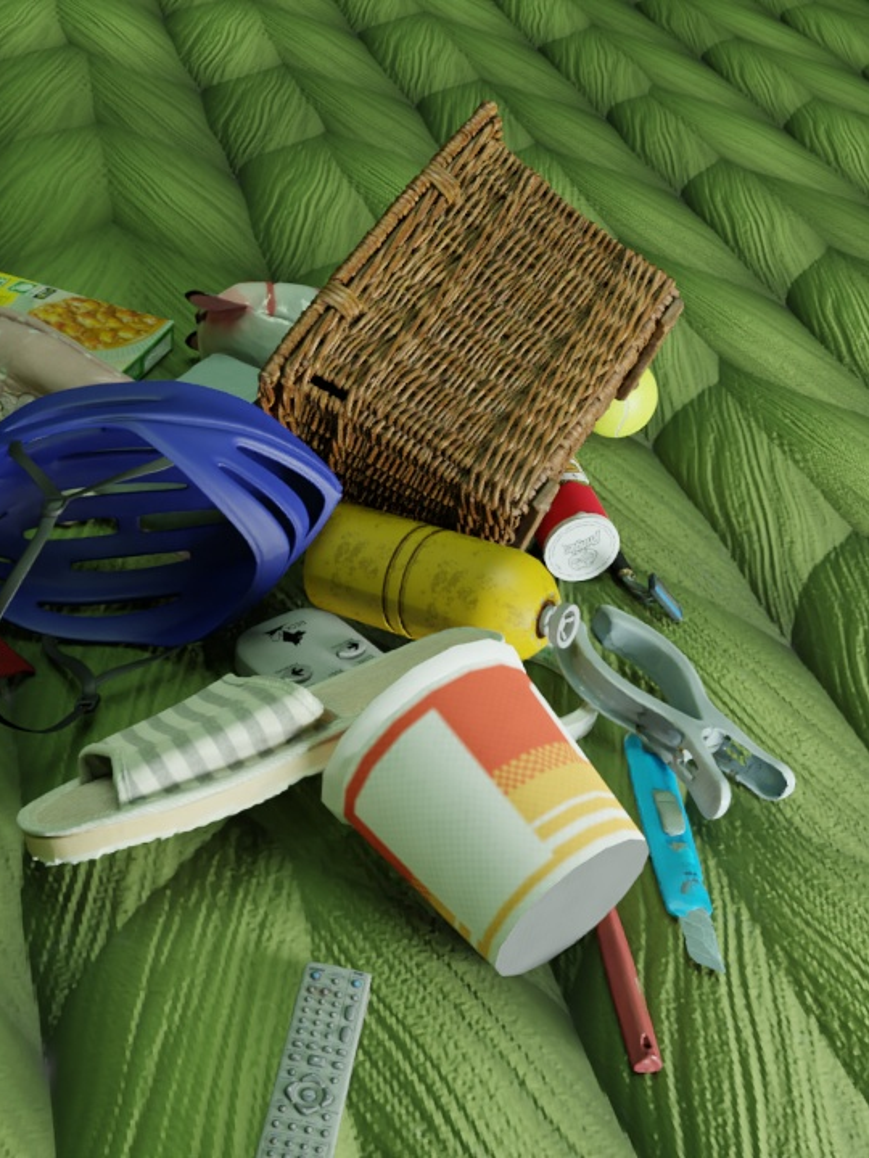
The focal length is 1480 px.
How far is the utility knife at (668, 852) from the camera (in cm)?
80.4
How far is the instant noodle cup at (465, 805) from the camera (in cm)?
72.5
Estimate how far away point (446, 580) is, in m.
0.84
